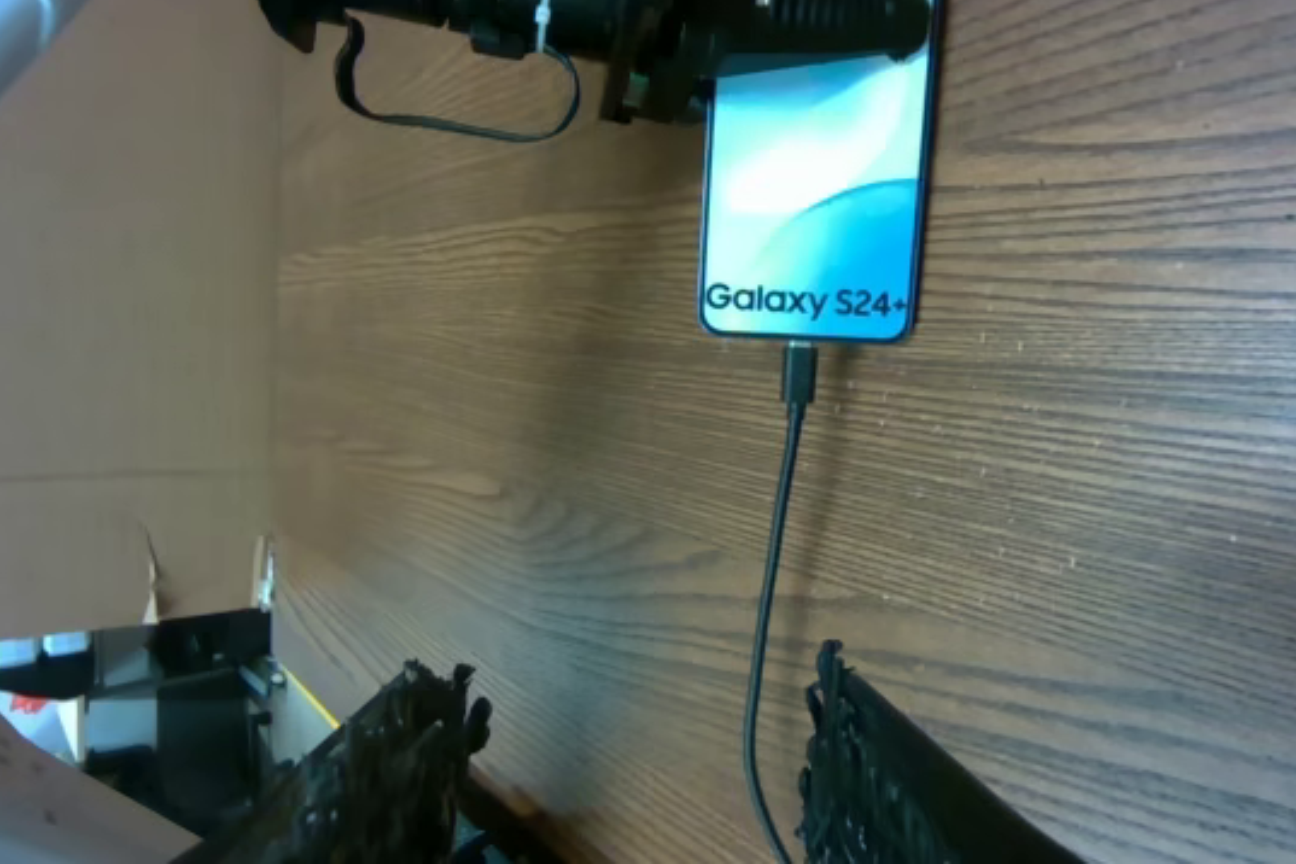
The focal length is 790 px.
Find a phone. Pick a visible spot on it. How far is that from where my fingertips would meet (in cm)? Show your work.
Where the fingertips would meet: at (645, 713), depth ≈ 9.5 cm
Phone: at (816, 126), depth ≈ 28.1 cm
Forward = object depth − fingertip depth = 28.1 − 9.5 = 18.6 cm
Right of the fingertips ≈ 6.1 cm
Down from the fingertips ≈ -14.3 cm
Distance = √(forward² + right² + down²) = √(18.6² + 6.1² + (-14.3)²) = 24.2 cm
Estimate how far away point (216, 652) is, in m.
3.469
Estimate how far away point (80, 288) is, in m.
0.716
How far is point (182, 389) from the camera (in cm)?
78.0
